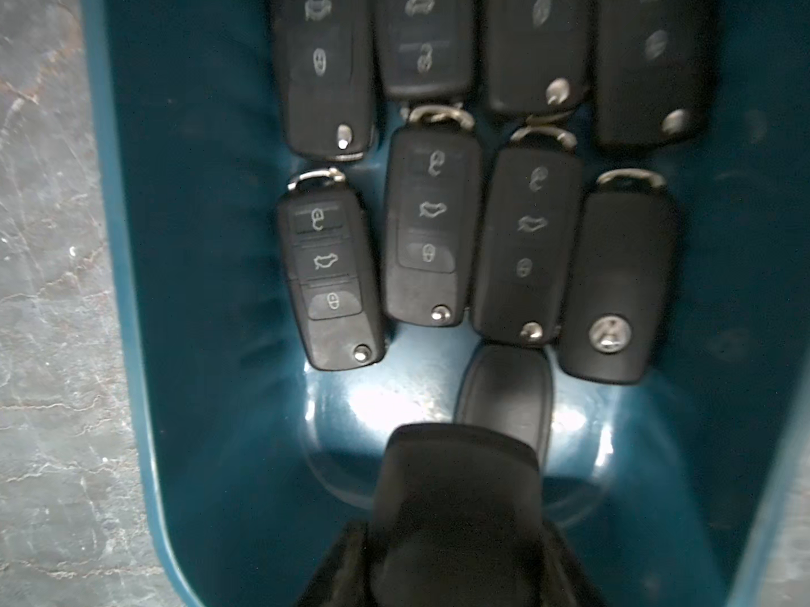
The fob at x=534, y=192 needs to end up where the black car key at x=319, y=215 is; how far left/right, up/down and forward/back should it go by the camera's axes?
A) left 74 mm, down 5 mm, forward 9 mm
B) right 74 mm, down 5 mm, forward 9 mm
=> A
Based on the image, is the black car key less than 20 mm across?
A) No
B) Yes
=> A
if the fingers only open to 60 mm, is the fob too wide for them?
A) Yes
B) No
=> B
